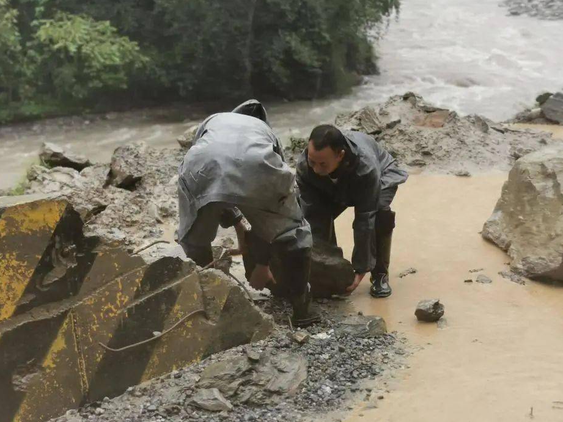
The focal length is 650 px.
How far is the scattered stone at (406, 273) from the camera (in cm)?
499.6
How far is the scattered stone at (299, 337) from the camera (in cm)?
345.7
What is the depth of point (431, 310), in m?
3.971
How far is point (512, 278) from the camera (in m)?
4.750
